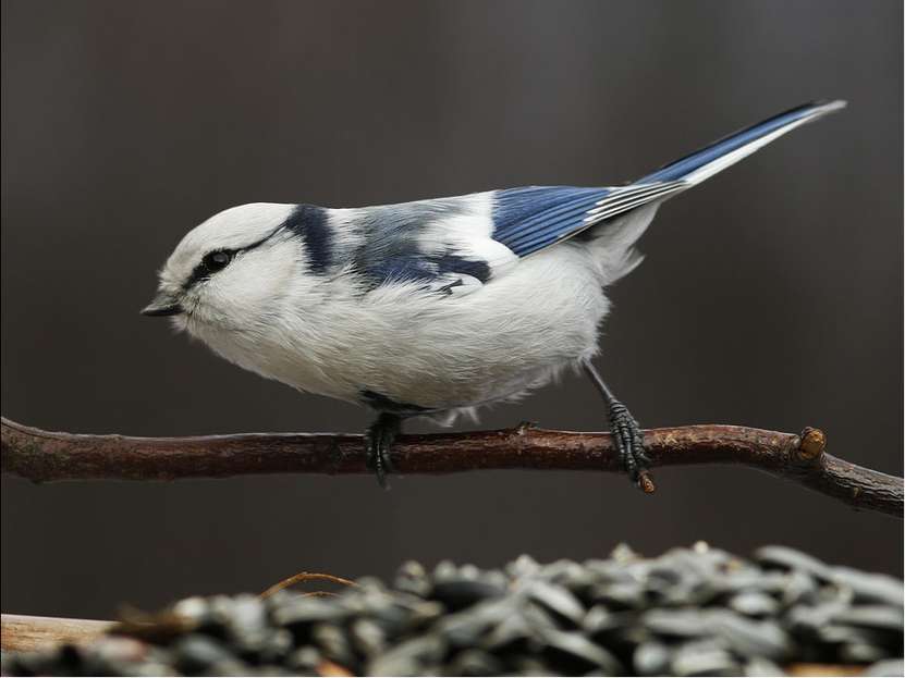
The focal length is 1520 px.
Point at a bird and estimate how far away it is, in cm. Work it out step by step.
Position in the image: (430, 291)
Endpoints: (142, 312), (844, 106)
Size in the image = sqrt((844 - 142)^2 + (312 - 106)^2) = 732 px
True size: about 13.0 cm
Depth = focal length * true size / size in the image = 1520 * 13.0 / 732 = 27.0 cm
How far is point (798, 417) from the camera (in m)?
0.315
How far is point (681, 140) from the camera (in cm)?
31.7
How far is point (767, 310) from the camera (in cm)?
31.5
